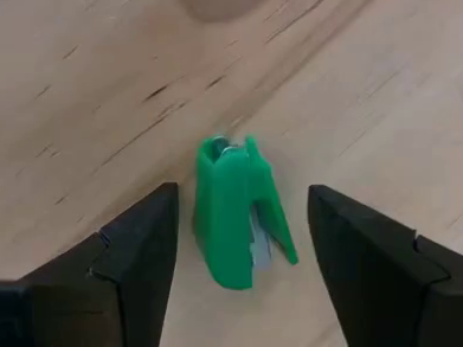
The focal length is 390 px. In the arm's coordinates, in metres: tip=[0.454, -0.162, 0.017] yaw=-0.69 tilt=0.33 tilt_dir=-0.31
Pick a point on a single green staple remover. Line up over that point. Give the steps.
Single green staple remover: at (236, 211)
Spot straight below the gripper: (243, 204)
Offset right in the image: about -0.005 m
Offset up in the image: about 0.001 m
Image right, in the arm's axes = (cos(yaw), sin(yaw)) = (cos(-0.69), sin(-0.69)) = (0.771, -0.637)
Image up, in the arm's axes = (-sin(yaw), cos(yaw)) = (0.637, 0.771)
Move = offset right * image right + offset up * image up = -0.005 * (0.771, -0.637) + 0.001 * (0.637, 0.771) = (-0.003, 0.004) m
Target = tip + move = (0.454, -0.162) + (-0.003, 0.004) = (0.451, -0.158) m
Length of the move = sqrt((-0.003)^2 + 0.004^2) = 0.005 m
Already lined up (within 0.02 m)? 0.005 < 0.02, so yes
